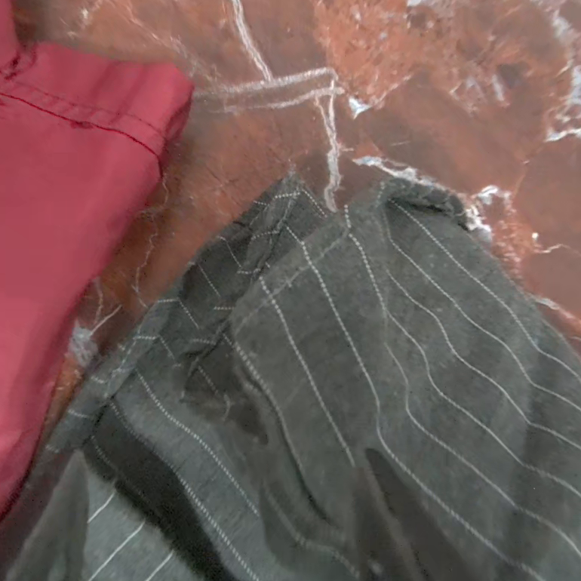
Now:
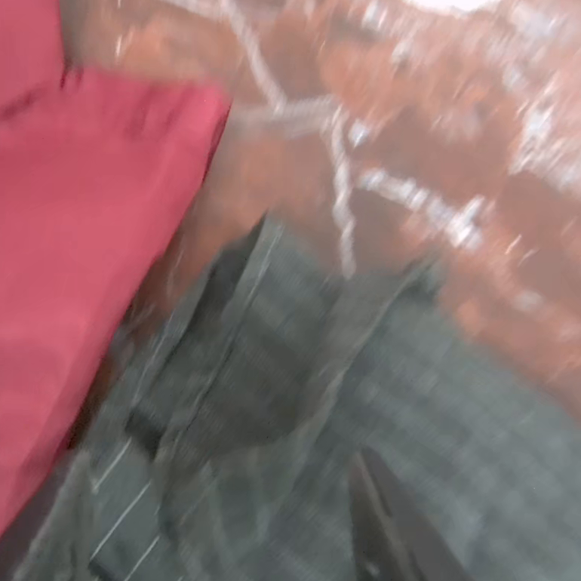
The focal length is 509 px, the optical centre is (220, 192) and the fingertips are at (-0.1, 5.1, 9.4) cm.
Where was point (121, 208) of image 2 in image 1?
[63, 217]
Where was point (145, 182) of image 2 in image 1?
[89, 186]
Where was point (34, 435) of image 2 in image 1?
out of view
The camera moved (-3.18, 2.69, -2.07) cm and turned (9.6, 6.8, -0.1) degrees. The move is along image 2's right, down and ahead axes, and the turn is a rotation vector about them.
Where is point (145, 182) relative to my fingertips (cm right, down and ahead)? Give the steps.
Match in image 1: (89, 186)
Lens distortion: small
With the camera's turn undone = (89, 186) rotated by (-9.6, -6.8, 0.1) degrees = (20, 273)
Parallax in x = 20 - 145 = -125 px
Pixels from centre = 20 - 220 = -200 px
Depth = (focal length * move right - pixels from centre * move ahead) / parallax = (509 * (-3.18) - (-200) * (-2.07)) / (-125) = (-1618.62 - 414) / (-125) = -2032.62 / (-125) = 16.3 cm
Right of the camera = (x - centre x) * depth / focal length = (145 - 220) * 16.3 / 509 = -2.4 cm
Down from the camera = (y - centre y) * depth / focal length = (182 - 192) * 16.3 / 509 = -0.3 cm
Offset = (right, down, depth) - fingertips = (-2.4, -0.3, 16.3) - (-0.1, 5.1, 9.4) = (-2.3, -5.4, 6.9) cm
If I closed now, would that point be between the fingertips? no
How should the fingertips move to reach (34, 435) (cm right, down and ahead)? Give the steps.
Match in image 1: out of view, so can't triangulate
Depth by eye: about 13.5 cm
Right of the camera: about -4.9 cm
Down from the camera: about 6.0 cm
Offset = (right, down, depth) - fingertips = (-4.9, 6.0, 13.5) - (-0.1, 5.1, 9.4) = (-4.8, 0.9, 4.1) cm
If I closed now, would that point be between the fingertips? no
